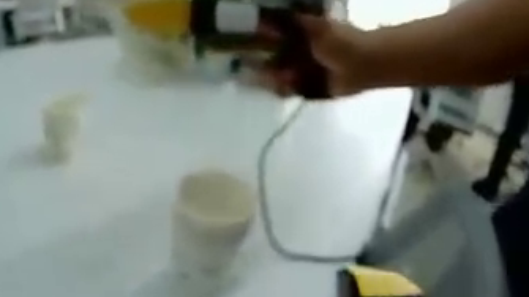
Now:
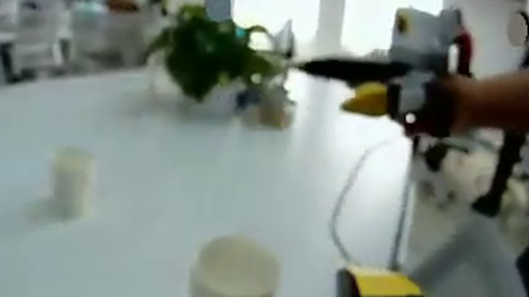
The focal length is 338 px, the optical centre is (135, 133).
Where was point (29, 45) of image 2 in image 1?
[31, 12]
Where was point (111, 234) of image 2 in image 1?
[98, 178]
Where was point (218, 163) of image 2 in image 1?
[208, 119]
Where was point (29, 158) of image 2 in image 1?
[25, 112]
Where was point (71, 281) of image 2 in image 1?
[57, 219]
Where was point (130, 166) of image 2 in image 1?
[122, 119]
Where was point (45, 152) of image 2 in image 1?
[41, 106]
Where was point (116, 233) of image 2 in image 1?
[103, 177]
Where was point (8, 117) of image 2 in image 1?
[8, 76]
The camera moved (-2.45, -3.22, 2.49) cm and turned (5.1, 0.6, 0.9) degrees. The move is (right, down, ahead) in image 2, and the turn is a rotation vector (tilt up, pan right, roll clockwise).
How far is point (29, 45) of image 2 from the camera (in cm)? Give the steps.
In image 1: (31, 12)
Lens distortion: too large to triangulate
Estimated depth ≈ 129.5 cm
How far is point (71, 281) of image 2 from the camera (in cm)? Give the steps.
In image 1: (57, 219)
Lens distortion: too large to triangulate
Estimated depth ≈ 36.8 cm
